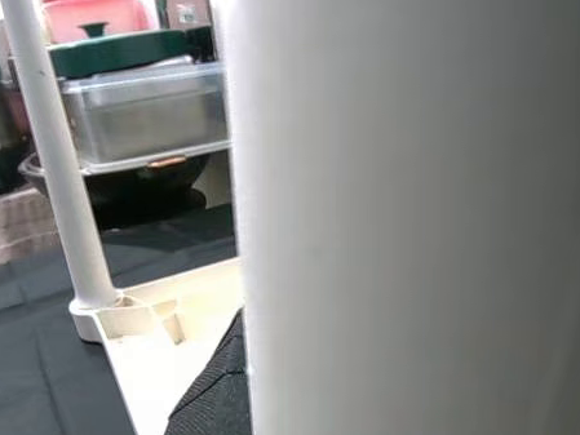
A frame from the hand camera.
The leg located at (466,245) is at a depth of 4.1 cm.
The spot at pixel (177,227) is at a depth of 75.7 cm.
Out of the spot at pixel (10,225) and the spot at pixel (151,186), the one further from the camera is the spot at pixel (10,225).
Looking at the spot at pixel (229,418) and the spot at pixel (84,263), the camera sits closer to the spot at pixel (229,418).
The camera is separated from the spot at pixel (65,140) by 46.6 cm.
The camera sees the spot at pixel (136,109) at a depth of 79.4 cm.
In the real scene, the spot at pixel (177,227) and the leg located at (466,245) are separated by 73.8 cm, point to point.
